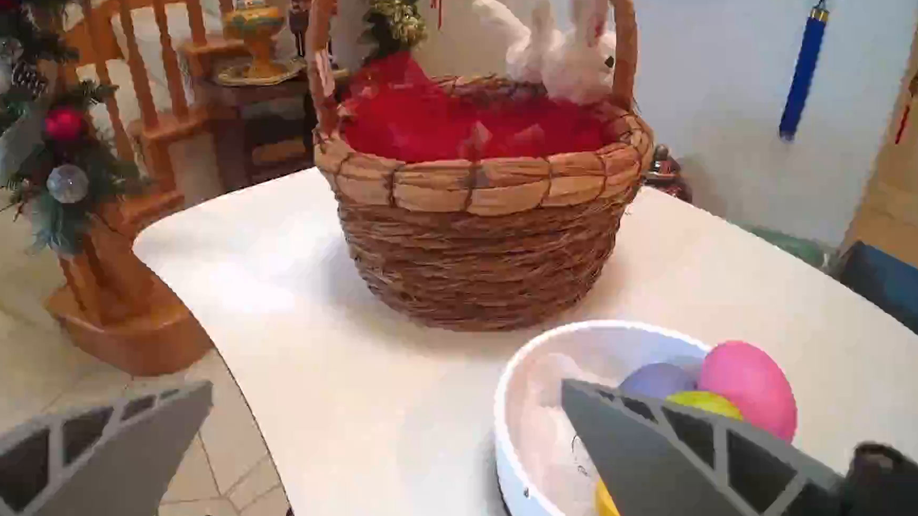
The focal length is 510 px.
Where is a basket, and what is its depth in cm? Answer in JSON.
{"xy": [492, 244], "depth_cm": 30.0}
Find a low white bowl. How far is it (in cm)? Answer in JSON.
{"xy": [544, 467], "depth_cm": 23.5}
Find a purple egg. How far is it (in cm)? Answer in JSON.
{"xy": [657, 379], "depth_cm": 23.6}
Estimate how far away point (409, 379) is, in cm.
31.9
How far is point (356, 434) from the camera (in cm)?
28.5
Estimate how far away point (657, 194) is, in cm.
51.3
